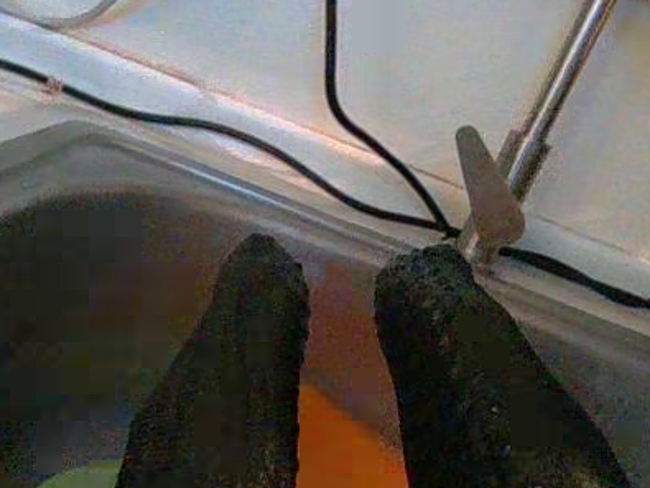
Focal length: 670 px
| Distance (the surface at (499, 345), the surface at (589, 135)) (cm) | 42 |
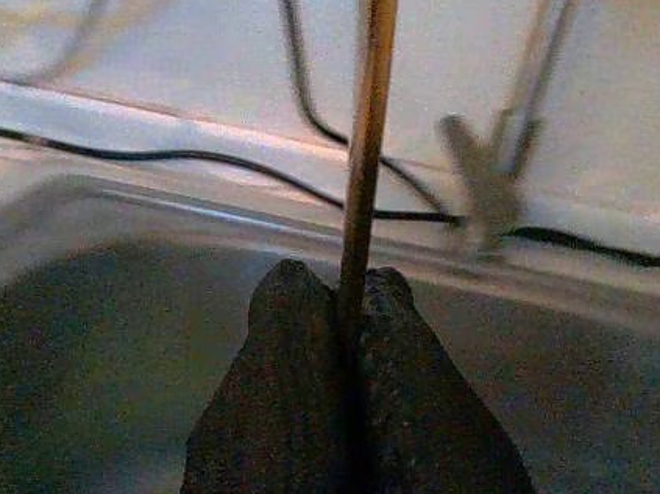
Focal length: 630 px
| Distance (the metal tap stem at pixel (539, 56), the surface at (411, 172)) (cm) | 11 |
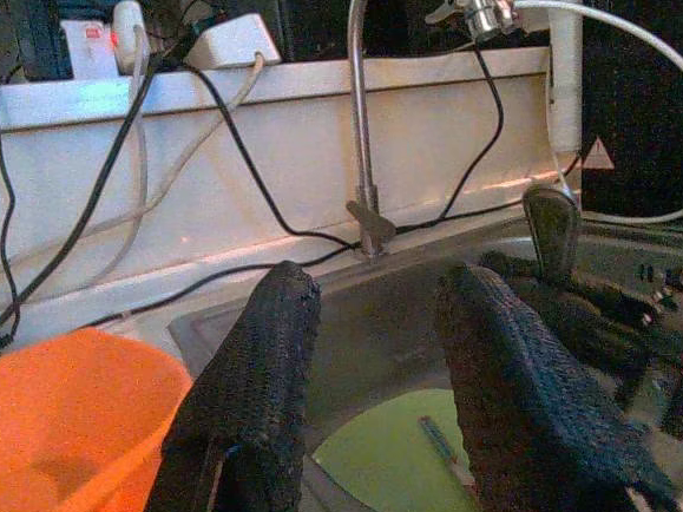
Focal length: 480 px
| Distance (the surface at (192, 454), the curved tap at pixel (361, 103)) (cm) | 53 |
